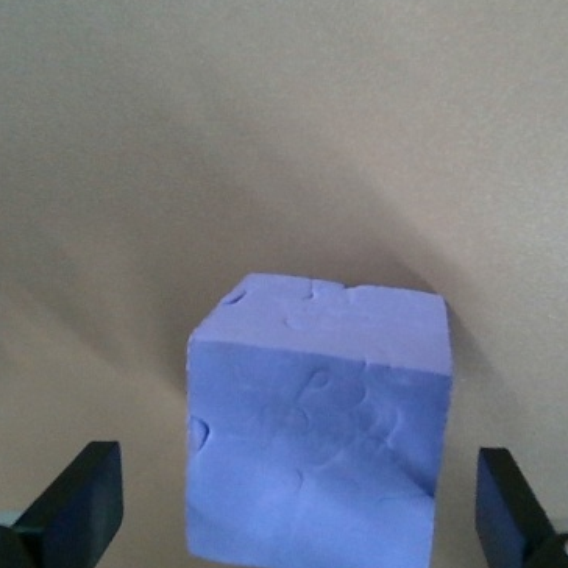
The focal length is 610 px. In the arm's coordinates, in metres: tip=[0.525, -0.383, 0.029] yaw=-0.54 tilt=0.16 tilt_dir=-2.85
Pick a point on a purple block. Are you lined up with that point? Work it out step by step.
Purple block: at (317, 437)
Going straight down, the gripper lands at: (300, 477)
Gap right in the picture ≈ 0.008 m
Gap up in the picture ≈ 0.026 m
Picture right, in the arm's axes = (cos(yaw), sin(yaw)) = (cos(-0.54), sin(-0.54)) = (0.858, -0.514)
Picture up, in the arm's axes = (-sin(yaw), cos(yaw)) = (0.514, 0.858)
Move = gap right · picture right + gap up · picture up = 0.008 · (0.858, -0.514) + 0.026 · (0.514, 0.858) = (0.020, 0.018) m
New position = tip + move = (0.525, -0.383) + (0.020, 0.018) = (0.545, -0.365) m
Length of the move = √(0.020² + 0.018²) = 0.027 m
Lined up (within 0.02 m)? 0.027 ≥ 0.02, so no
